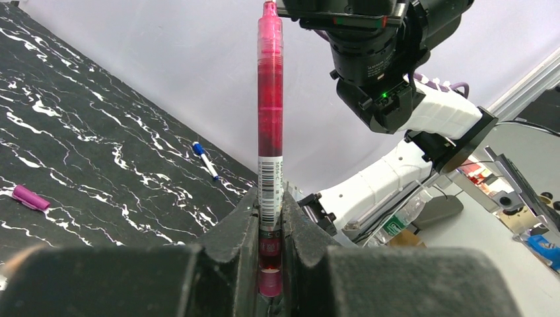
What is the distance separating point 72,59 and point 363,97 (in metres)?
0.646

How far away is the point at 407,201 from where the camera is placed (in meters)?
0.787

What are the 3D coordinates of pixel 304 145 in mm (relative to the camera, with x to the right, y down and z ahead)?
(80, -42, 767)

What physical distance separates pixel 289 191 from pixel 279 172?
690 mm

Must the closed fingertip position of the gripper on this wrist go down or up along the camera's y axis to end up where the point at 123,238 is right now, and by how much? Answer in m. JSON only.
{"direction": "down", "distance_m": 0.089}

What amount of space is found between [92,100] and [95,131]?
0.321ft

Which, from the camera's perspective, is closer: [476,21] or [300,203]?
[300,203]

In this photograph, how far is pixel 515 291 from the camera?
1.948m

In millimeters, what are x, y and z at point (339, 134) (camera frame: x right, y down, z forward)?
(169, -70, 744)

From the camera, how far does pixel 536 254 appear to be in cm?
202.1

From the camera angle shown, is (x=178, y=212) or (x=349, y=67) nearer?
(x=349, y=67)

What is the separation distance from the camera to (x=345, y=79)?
0.908 feet

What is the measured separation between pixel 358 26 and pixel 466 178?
73.4 cm

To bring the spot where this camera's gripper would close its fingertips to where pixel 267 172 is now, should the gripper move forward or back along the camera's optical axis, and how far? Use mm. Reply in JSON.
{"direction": "back", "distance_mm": 42}

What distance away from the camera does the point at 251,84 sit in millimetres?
704

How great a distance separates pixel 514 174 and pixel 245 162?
2.013 feet

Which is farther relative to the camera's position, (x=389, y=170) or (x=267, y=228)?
(x=389, y=170)

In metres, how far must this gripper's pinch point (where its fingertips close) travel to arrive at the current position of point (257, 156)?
0.641

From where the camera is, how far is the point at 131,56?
699mm

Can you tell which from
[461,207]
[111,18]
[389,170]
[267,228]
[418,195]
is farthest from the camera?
[461,207]

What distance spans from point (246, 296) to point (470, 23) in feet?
2.510

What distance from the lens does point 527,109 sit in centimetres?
65.3

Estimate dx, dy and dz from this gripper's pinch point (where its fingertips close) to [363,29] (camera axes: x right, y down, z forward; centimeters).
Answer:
(5.6, -9.7, 2.2)

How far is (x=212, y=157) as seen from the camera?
2.250 ft

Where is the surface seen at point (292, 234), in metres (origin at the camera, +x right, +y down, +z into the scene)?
(0.005, 0.022, 0.087)

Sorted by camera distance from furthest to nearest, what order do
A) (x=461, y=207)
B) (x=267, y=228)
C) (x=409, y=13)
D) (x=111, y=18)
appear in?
(x=461, y=207) → (x=111, y=18) → (x=409, y=13) → (x=267, y=228)

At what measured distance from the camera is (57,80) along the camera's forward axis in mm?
538
